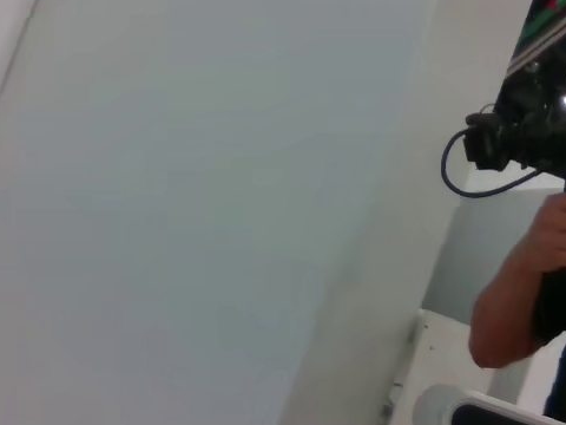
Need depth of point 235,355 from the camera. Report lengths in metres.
Somewhere near 0.677 metres.
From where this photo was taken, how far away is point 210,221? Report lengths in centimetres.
Depth: 68.9 centimetres.
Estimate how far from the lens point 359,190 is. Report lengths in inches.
Looks like 27.2 inches.
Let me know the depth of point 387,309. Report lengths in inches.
Roughly 57.6 inches.
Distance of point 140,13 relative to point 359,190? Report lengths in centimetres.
My estimate is 27.3 centimetres.
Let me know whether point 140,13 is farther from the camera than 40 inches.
nope
